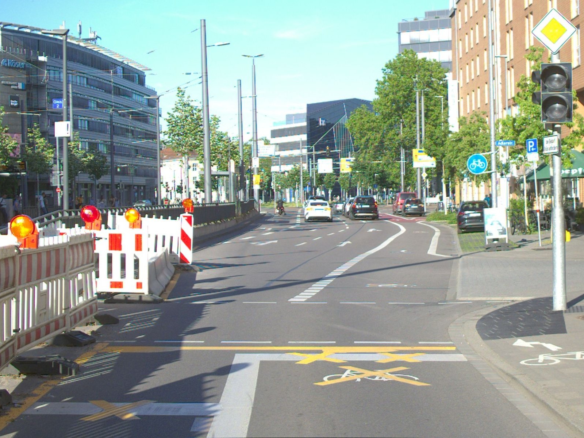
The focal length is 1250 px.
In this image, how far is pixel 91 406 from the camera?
917cm

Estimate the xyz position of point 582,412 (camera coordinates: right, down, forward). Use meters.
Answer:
(1.99, 1.31, 8.55)

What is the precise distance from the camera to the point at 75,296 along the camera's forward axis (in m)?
12.8

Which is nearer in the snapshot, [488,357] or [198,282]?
[488,357]

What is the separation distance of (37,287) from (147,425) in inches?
123

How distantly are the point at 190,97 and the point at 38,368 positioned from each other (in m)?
43.1

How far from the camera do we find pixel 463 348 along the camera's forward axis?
1292 cm

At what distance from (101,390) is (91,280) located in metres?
4.42

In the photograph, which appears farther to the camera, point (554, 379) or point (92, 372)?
point (92, 372)

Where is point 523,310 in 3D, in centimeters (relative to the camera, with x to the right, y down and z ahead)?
(305, 120, 1648)

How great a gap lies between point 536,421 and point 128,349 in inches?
203

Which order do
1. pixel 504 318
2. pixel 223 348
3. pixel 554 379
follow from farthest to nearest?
pixel 504 318, pixel 223 348, pixel 554 379

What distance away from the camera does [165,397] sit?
9600 mm

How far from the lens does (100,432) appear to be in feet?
26.9

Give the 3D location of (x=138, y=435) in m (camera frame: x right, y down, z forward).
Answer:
(-0.99, 1.39, 8.09)

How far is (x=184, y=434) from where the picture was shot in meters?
8.05

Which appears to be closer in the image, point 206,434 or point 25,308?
point 206,434

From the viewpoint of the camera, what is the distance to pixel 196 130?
5309 centimetres

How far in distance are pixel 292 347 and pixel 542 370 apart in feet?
9.98

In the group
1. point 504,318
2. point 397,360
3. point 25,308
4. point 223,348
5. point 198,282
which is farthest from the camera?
point 198,282

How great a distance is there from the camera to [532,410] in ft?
29.9

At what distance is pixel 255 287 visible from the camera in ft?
71.5

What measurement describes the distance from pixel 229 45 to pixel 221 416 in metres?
51.2
